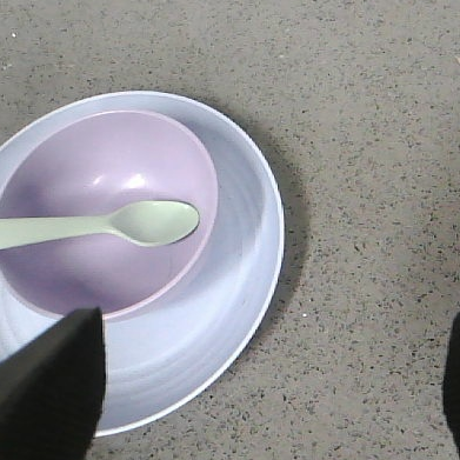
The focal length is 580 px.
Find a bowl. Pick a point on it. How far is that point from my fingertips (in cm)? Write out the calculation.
Where the fingertips would meet: pixel (282, 352), depth ≈ 12.0 cm
Bowl: pixel (112, 160), depth ≈ 40.2 cm
Ahead = object depth - fingertip depth = 40.2 - 12.0 = 28.2 cm
Right of the fingertips ≈ -11.7 cm
Down from the fingertips ≈ -6.3 cm
Straight-line distance = √(ahead² + right² + down²) = √(28.2² + (-11.7)² + (-6.3)²) = 31.2 cm
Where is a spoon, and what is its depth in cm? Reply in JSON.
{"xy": [148, 222], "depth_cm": 37.3}
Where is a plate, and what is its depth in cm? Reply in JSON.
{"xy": [167, 350], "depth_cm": 34.7}
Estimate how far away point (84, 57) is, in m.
0.476
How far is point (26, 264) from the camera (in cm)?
34.8
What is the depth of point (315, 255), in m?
0.369
